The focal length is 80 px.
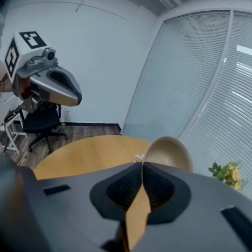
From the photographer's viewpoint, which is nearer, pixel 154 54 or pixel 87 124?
pixel 154 54

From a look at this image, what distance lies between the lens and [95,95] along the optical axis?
1.367 meters

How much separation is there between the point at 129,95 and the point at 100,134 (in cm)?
96.1

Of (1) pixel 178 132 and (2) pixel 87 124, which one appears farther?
(2) pixel 87 124

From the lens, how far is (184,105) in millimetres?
621

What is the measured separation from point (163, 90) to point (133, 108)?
660 mm

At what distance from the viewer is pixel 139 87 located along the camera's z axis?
4.159ft

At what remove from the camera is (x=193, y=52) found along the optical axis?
447 mm

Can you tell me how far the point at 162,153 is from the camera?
0.458 feet

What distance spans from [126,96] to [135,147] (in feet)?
3.814

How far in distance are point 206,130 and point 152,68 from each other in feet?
3.488

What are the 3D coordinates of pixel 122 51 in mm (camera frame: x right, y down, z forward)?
(-115, -1177, 1016)

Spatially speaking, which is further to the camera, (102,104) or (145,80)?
(102,104)

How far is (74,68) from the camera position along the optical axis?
1.008 metres

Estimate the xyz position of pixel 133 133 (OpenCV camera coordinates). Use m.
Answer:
(0.127, 0.140, 1.438)

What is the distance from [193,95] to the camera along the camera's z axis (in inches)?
21.16

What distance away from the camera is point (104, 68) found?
1.124m
